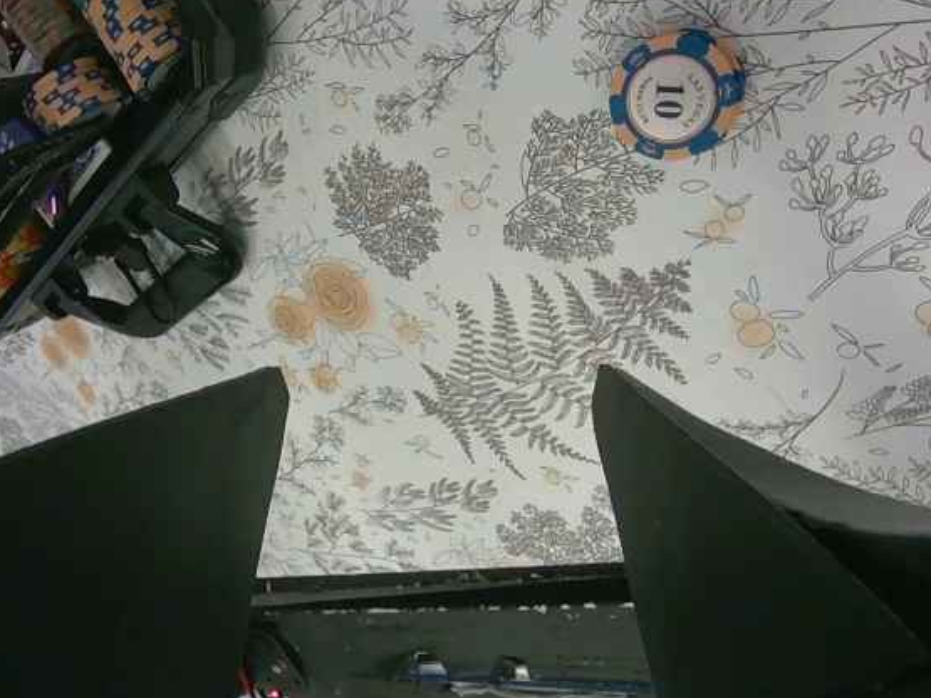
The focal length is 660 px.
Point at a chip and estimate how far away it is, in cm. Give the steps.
Location: (678, 86)
Endpoints: (611, 93), (743, 93)
Size in pixels = 743 - 611 = 132 px
Actual size ≈ 4.1 cm
Depth = focal length * actual size / size in pixels = 660 * 4.1 / 132 = 20.5 cm
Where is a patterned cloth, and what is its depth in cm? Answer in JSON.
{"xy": [462, 245], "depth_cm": 28.7}
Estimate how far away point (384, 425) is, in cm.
36.2
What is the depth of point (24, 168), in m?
0.262
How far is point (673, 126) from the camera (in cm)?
21.6
